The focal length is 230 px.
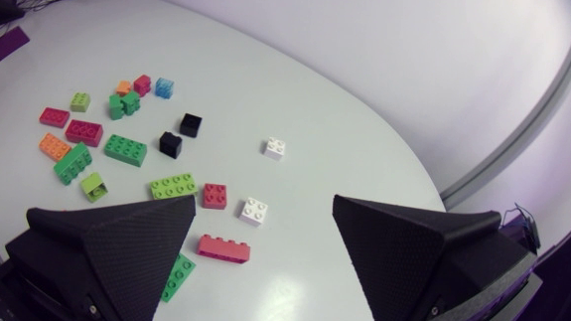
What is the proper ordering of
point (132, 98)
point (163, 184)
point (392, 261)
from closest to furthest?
1. point (392, 261)
2. point (163, 184)
3. point (132, 98)

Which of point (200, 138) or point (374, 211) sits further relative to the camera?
point (200, 138)

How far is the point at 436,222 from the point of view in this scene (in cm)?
5.4

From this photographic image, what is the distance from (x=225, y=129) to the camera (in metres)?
0.40

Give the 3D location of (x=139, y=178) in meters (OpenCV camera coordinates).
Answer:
(-0.208, 0.030, 0.276)

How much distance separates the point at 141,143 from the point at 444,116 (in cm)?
89.1

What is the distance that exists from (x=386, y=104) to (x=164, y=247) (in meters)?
0.80

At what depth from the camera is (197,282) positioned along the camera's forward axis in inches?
9.41

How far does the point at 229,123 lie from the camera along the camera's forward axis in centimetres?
41.3

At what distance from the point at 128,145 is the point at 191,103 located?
16.1 centimetres

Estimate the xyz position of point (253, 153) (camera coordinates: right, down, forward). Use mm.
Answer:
(-56, -12, 397)

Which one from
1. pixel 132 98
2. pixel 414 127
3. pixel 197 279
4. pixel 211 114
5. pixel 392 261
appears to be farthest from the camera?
pixel 414 127

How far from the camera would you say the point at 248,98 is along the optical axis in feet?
1.57

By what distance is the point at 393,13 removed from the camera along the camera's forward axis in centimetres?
50.6

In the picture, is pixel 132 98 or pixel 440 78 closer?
pixel 132 98

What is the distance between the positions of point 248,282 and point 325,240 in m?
0.15

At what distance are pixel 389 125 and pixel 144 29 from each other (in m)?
0.84

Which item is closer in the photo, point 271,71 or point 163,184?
point 163,184

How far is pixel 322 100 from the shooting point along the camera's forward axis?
60.6 cm

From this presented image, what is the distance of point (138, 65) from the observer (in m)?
0.39

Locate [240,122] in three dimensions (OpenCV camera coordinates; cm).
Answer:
(-8.6, -7.3, 42.7)

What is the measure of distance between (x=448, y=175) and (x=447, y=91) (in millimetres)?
403

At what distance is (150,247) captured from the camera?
6.6 centimetres
